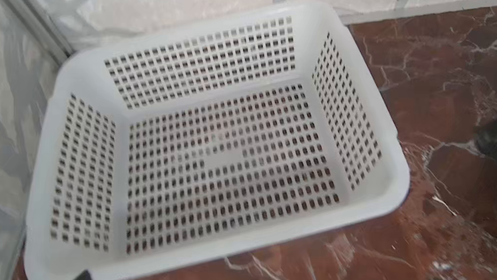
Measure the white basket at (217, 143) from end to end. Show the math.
Actual span ≈ 35.6 cm
Edge pixels: (31, 183), (380, 97)
Span in pixels = sqrt((380 - 31)^2 + (183 - 97)^2) = 359 px
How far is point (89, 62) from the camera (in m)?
0.428
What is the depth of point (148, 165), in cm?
44.4
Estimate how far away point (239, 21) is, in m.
0.412
